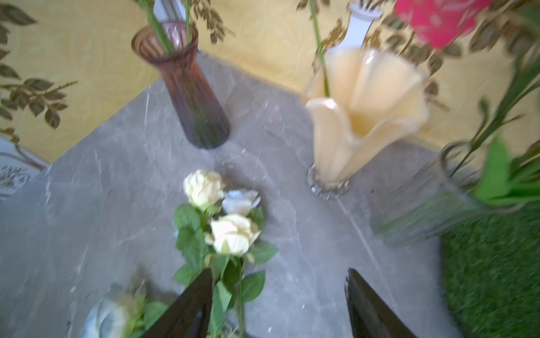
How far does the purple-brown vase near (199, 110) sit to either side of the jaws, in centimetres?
15 left

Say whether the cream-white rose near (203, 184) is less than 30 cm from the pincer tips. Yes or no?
Yes.

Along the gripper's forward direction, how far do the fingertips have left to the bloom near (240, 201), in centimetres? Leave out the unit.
21

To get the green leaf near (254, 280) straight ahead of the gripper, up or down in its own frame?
down

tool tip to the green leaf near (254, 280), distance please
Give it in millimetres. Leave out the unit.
261

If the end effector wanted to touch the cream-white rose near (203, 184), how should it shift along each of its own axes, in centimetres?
12 left / 7 down / 21 forward

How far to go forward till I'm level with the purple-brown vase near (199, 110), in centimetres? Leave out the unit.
31

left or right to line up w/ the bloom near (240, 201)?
left

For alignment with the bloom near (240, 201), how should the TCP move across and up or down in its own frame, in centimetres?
6 left / 10 down

